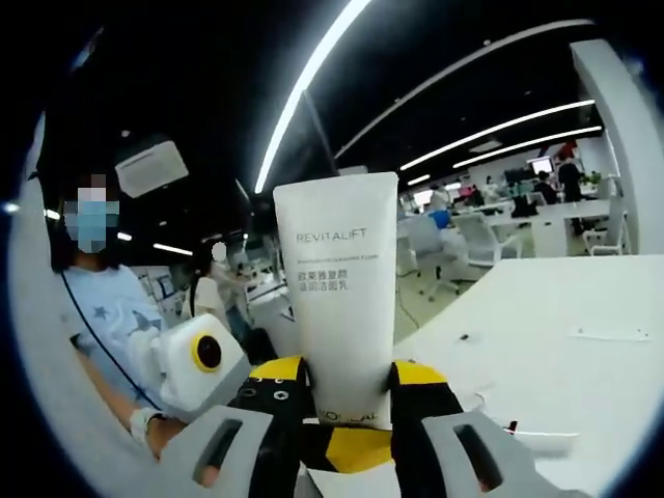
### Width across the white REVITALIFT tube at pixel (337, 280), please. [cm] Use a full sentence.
For the white REVITALIFT tube at pixel (337, 280), the width is 4.4 centimeters.

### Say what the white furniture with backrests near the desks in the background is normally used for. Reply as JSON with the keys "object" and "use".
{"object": "office chair", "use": "sitting on while working at a desk"}

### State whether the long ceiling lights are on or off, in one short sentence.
The long ceiling lights are on.

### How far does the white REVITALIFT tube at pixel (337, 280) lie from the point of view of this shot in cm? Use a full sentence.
The white REVITALIFT tube at pixel (337, 280) is at a depth of 8.6 centimeters.

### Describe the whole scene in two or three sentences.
A gripper with black and yellow fingertips holds up a cosmetic container in a large, open office with a dark ceiling and bright strip lights. A person in a light blue top stands on the left beside a white device with a yellow ring, and a white table is on the right. More people, desks and white chairs can be seen in the background.

